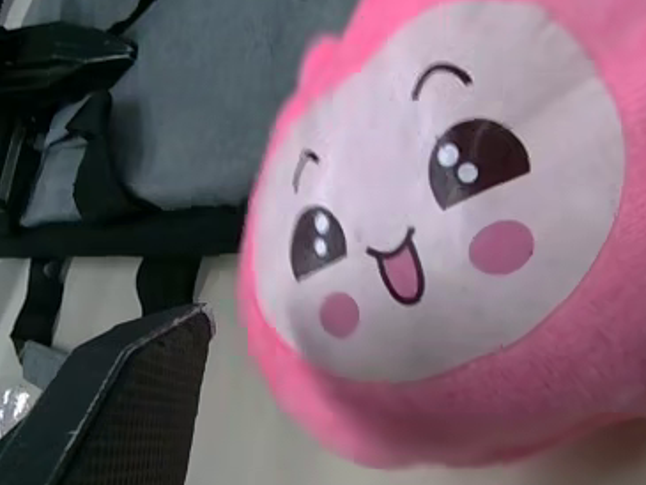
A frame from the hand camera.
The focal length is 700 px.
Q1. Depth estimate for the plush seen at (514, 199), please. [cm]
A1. 9.1

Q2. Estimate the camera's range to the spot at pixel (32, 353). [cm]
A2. 33.5

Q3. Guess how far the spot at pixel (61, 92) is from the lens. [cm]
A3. 32.1

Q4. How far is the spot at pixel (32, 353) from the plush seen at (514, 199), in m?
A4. 0.298

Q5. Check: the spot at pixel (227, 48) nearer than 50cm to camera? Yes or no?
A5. Yes

